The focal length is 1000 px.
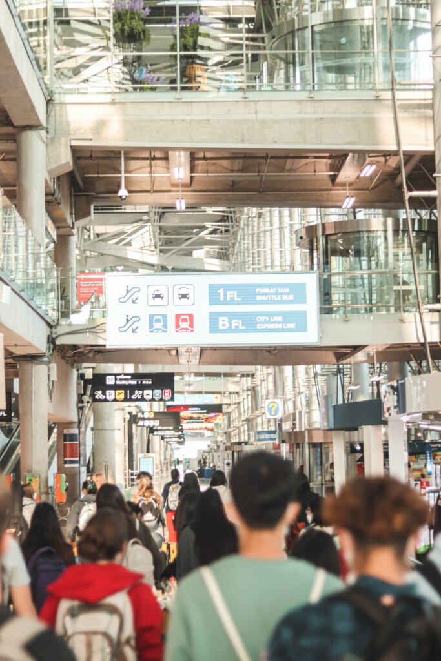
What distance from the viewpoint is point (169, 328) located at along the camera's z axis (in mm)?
20859

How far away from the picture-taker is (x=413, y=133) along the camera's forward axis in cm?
2220

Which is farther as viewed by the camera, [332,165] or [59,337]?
[332,165]

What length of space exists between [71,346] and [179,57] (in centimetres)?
693

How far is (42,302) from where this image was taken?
19.4m

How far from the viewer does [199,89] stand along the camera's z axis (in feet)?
74.5

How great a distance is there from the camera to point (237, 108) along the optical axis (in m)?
22.3

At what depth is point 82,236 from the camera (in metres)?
45.2

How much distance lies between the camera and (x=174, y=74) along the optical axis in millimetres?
22609

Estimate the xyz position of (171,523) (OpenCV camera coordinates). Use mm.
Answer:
(-783, 3075, 15906)

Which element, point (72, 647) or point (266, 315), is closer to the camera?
point (72, 647)

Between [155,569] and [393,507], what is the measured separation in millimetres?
5968

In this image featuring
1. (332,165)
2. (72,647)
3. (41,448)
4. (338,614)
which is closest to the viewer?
(338,614)

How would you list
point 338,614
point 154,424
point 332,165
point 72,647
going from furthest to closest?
point 154,424, point 332,165, point 72,647, point 338,614

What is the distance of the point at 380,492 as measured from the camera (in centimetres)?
280

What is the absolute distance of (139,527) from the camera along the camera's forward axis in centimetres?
838

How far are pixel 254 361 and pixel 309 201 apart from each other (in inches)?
204

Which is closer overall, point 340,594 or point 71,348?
point 340,594

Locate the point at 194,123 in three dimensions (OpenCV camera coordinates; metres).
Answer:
(-0.59, -4.63, 22.28)

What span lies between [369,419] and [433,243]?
30.6 feet

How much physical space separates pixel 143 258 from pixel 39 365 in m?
30.0

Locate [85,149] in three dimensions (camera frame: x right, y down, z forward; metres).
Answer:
(-3.05, -4.09, 22.53)

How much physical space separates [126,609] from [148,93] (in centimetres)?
1967
